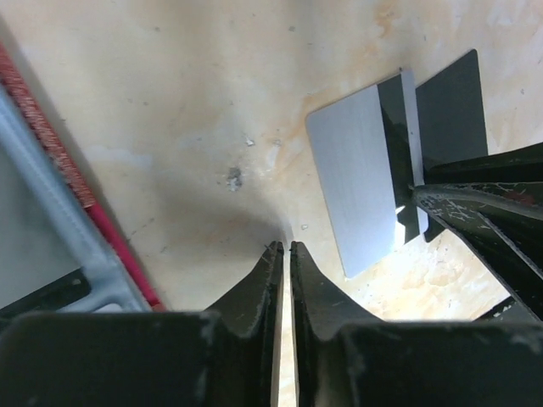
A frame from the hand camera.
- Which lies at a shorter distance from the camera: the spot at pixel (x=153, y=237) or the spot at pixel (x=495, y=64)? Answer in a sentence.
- The spot at pixel (x=153, y=237) is the nearer one.
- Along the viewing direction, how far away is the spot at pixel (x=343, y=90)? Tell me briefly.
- Roughly 14.0 cm from the viewpoint.
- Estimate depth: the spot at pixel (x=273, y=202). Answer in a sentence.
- The spot at pixel (x=273, y=202) sits about 14.4 cm away.
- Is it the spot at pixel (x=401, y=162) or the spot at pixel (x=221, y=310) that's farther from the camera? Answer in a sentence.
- The spot at pixel (x=401, y=162) is farther.
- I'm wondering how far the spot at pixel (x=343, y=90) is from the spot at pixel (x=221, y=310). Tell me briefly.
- About 9.7 cm apart.
